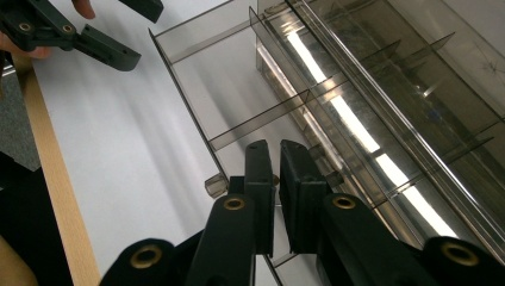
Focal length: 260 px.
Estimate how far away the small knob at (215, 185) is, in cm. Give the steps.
Physical size ~ 1.2 cm
Edge pixels: (206, 191), (227, 179)
Size in the image = sqrt((227 - 206)**2 + (191 - 179)**2) = 24 px
Depth = focal length * physical size / size in the image = 260 * 1.2 / 24 = 13.0 cm
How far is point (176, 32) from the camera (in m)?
0.157
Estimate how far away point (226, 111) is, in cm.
24.2
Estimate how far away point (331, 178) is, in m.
0.198
